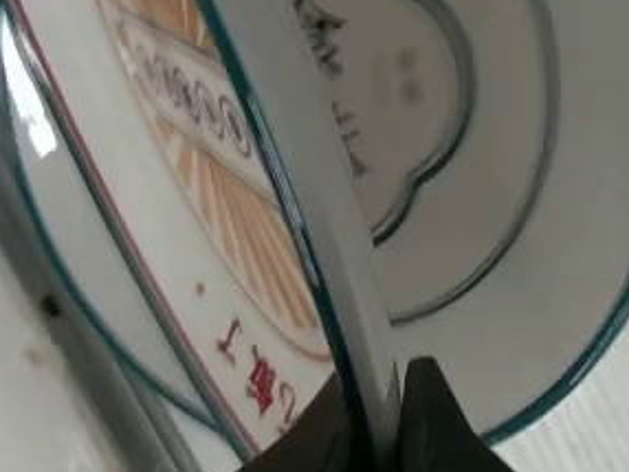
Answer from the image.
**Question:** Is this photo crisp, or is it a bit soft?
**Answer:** It is rather soft and blurry, with little fine detail.

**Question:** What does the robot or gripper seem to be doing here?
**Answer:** Gripping or handling a plate

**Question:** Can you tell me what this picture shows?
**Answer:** It is a close-up of white plates with teal or red rims and printed designs, with dark gripper fingers at the bottom edge of one plate.

**Question:** I'd like the distance from the camera to the point at (601,389). (Unit: centimetres)
**Answer:** 22.8 centimeters

**Question:** I'd like the distance from the camera to the point at (467,110). (Unit: centimetres)
**Answer:** 22.6 centimeters

**Question:** Is the point at (126,200) in front of the teal-rimmed white plate near (553,60), as seen from the camera?
**Answer:** nope

**Question:** closest to cam between the point at (56,240) and the point at (341,121)?
**Answer:** the point at (341,121)

